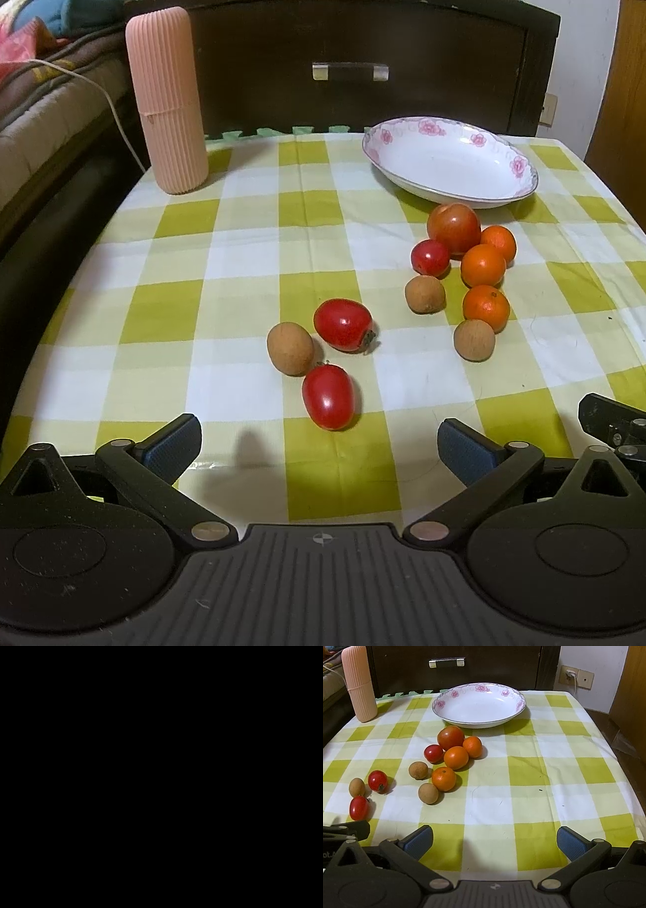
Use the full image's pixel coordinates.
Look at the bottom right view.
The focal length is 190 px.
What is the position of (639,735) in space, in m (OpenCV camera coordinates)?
(0.648, -0.183, 0.594)

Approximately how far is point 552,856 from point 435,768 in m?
0.203

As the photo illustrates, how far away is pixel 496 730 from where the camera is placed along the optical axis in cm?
33.8

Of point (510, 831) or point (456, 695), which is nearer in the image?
point (510, 831)

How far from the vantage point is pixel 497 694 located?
402 mm

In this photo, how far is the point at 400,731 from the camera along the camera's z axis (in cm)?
34.8

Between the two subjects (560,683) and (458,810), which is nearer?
(458,810)

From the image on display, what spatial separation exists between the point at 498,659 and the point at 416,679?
0.227 metres

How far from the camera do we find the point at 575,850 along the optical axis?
3.98 inches

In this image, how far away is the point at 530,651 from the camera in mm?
381

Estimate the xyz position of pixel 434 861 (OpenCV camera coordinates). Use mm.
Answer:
(-54, 89, 183)

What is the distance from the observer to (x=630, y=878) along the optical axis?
46 mm

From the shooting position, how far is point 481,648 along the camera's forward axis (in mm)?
388

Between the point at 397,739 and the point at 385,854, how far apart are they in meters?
0.305

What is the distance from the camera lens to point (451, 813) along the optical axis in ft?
0.736

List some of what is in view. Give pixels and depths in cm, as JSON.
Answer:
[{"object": "small tomato", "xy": [433, 753], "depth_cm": 27.4}, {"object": "large tomato", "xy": [451, 737], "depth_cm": 27.5}, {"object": "flowered white bowl", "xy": [479, 706], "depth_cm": 39.1}]

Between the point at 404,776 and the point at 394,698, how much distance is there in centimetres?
31.8

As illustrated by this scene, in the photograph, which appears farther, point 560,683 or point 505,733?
point 560,683
